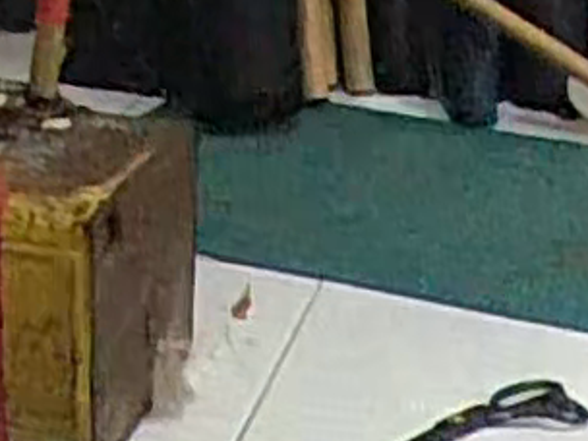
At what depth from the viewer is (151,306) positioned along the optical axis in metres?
1.042

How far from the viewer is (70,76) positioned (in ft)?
6.337

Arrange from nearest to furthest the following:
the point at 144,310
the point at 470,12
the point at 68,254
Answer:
the point at 68,254, the point at 144,310, the point at 470,12

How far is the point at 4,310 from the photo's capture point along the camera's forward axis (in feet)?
3.096

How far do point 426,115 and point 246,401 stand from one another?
764mm

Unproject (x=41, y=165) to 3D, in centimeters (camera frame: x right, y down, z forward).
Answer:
(-19.2, -4.2, 98.3)

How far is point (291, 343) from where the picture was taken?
1.268 m

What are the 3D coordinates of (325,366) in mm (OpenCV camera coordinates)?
(32, 144, 1266)

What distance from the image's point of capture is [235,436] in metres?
1.244

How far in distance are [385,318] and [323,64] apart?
622 millimetres

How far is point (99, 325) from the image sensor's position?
3.204ft

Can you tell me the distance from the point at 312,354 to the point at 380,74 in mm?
729

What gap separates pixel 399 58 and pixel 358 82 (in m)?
0.069

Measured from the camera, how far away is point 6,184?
3.064 ft

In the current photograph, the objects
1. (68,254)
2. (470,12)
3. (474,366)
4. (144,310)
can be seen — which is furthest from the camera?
(470,12)

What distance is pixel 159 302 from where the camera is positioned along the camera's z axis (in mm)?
1049

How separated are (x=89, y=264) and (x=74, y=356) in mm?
81

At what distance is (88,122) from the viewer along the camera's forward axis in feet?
3.447

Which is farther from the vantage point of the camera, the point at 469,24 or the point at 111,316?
the point at 469,24

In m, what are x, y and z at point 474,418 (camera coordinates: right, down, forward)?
(0.158, 0.173, 1.116)

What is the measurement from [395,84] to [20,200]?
1103 millimetres

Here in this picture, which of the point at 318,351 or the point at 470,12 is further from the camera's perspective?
the point at 470,12

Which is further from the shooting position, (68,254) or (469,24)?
(469,24)
